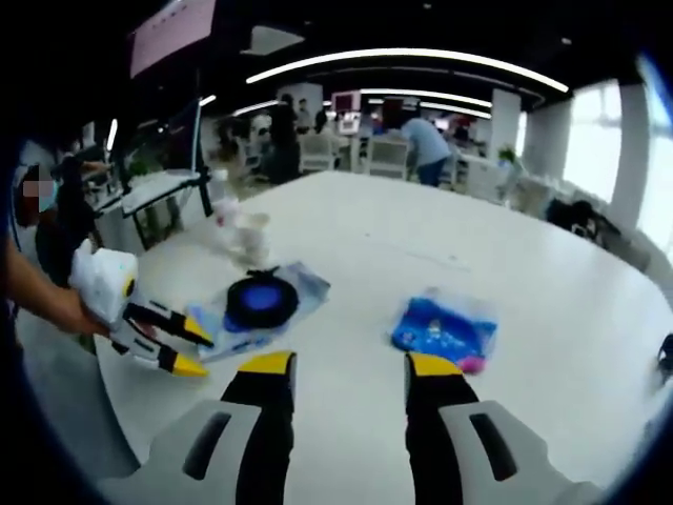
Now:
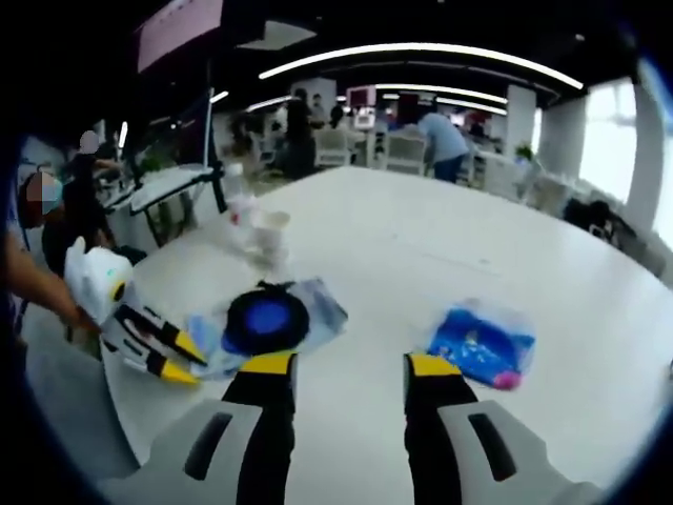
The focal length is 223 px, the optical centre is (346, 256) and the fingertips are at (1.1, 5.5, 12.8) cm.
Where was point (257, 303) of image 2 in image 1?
[250, 287]
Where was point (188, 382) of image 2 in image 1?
[197, 372]
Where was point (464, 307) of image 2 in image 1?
[425, 296]
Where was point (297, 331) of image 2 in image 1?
[288, 306]
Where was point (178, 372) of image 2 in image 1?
[188, 364]
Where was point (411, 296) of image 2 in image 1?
[381, 288]
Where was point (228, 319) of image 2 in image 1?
[227, 303]
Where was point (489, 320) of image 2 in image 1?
[452, 308]
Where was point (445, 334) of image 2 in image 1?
[409, 321]
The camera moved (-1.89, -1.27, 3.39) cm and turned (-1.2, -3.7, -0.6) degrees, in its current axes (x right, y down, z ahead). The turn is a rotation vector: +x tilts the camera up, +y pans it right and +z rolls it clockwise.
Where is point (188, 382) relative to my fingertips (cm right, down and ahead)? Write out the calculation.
Match in image 1: (197, 372)
Lens distortion: too large to triangulate
Estimated depth: about 17.5 cm
Right of the camera: about -18.0 cm
Down from the camera: about 14.4 cm
Offset = (right, down, depth) - fingertips = (-18.0, 14.4, 17.5) - (1.1, 5.5, 12.8) = (-19.1, 8.9, 4.7) cm
Would closing now pinch that exact spot? no
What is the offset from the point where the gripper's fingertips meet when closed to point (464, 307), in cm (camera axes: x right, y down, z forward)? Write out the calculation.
Match in image 1: (425, 296)
Lens distortion: too large to triangulate
Estimated depth: about 23.0 cm
Right of the camera: about 13.7 cm
Down from the camera: about 6.0 cm
Offset = (right, down, depth) - fingertips = (13.7, 6.0, 23.0) - (1.1, 5.5, 12.8) = (12.6, 0.5, 10.2) cm
Would closing now pinch that exact spot? no
